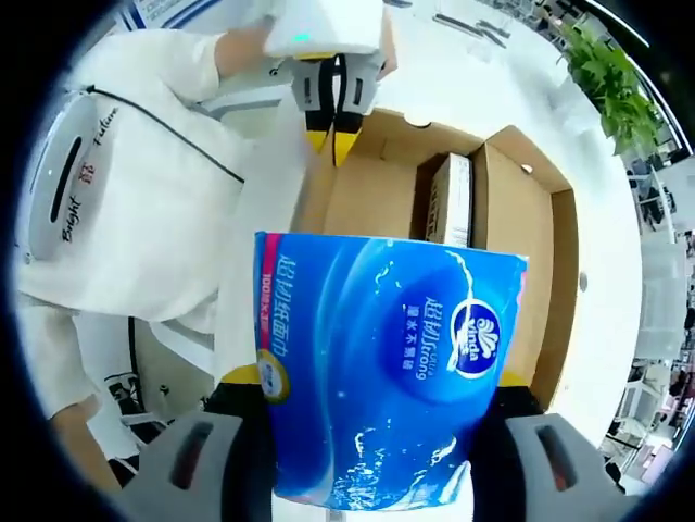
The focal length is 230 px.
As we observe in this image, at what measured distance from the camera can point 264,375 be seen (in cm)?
6.1

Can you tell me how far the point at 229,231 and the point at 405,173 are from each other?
23.8 cm

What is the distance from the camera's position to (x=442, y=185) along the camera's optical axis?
0.757ft

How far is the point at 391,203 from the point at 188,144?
287 mm

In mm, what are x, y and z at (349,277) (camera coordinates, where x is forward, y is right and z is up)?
(59, -4, -3)

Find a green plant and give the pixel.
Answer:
[608,76]

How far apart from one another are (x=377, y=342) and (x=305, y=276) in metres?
0.03

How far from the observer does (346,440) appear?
0.06 metres

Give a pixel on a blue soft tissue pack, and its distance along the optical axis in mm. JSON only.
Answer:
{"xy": [380, 359], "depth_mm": 57}

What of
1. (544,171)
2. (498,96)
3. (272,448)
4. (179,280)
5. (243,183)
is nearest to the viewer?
(272,448)

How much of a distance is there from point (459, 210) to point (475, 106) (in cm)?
27.8

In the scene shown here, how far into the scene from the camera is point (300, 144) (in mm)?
271

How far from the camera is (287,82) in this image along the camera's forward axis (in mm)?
354

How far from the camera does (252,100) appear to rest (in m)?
0.35

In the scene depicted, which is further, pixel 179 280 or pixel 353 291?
pixel 179 280

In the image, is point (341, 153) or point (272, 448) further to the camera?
point (341, 153)

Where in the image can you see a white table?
[478,65]

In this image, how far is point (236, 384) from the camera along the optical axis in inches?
2.87

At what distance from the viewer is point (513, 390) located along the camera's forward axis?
2.59 inches

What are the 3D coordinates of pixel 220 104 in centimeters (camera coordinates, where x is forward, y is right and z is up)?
(34.3, -32.7, 36.2)

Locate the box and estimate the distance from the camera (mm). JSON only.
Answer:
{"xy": [532, 250], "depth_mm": 208}
